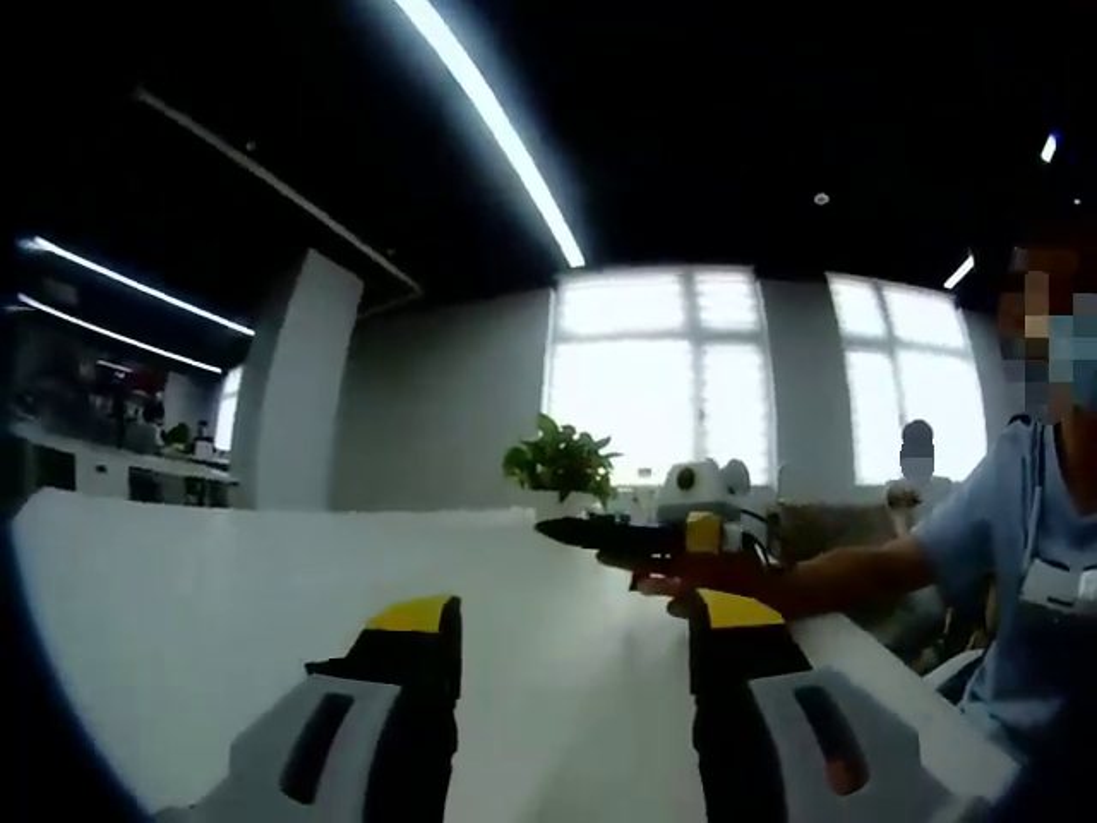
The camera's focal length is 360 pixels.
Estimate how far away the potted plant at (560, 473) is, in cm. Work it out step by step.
Real span ≈ 38.1 cm
Edge pixels: (505, 454), (613, 493)
Span in the image = sqrt((613 - 505)^2 + (493 - 454)^2) = 115 px
Depth = focal length * real span / span in the image = 360 * 38.1 / 115 = 119.3 cm
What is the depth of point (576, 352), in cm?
291.2
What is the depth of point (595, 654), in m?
0.27
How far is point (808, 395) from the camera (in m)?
2.21
